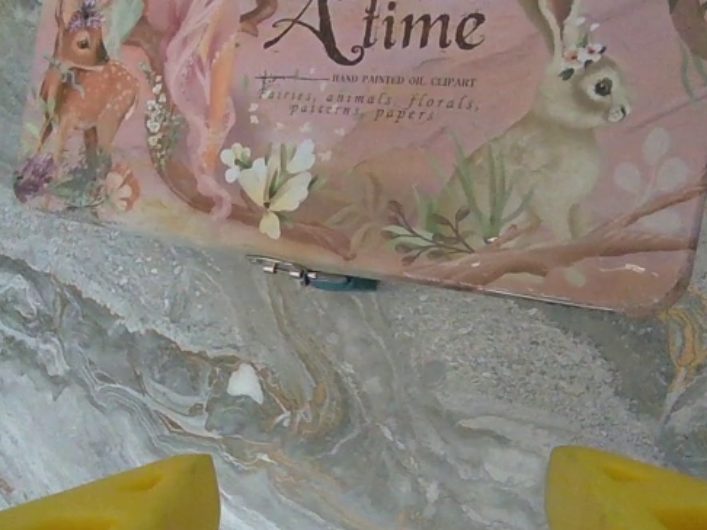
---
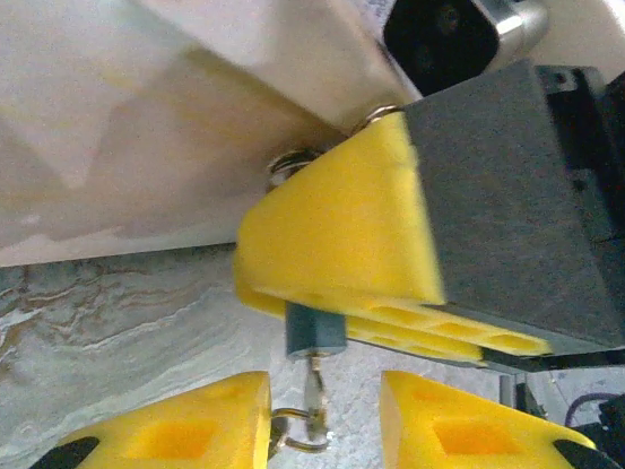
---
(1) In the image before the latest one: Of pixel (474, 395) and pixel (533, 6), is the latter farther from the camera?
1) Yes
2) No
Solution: 2
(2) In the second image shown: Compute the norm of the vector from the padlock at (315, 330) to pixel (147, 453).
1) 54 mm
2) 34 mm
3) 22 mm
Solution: 2
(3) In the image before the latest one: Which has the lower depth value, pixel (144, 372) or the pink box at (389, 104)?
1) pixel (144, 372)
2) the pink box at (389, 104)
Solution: 2
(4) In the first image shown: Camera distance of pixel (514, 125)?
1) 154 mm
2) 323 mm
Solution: 1
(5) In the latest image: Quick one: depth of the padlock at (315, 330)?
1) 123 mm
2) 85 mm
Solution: 2
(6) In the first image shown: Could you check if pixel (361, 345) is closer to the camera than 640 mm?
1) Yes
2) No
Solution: 1
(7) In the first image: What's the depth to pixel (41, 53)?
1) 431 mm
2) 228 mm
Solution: 2
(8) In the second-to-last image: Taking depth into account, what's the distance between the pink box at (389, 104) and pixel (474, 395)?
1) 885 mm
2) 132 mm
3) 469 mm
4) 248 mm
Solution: 2
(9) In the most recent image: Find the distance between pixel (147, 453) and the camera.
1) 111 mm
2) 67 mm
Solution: 2
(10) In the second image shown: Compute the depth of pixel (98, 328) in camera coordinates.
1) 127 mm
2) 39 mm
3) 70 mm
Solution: 1
